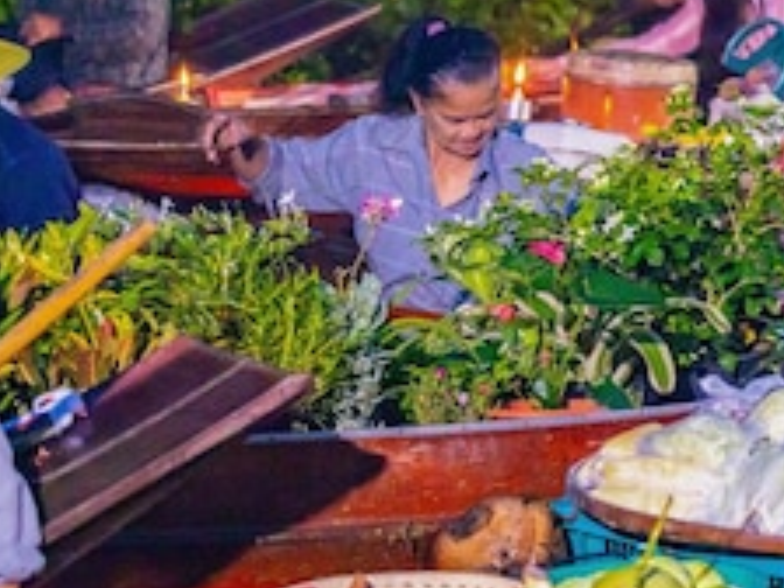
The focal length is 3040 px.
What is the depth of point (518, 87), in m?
9.602
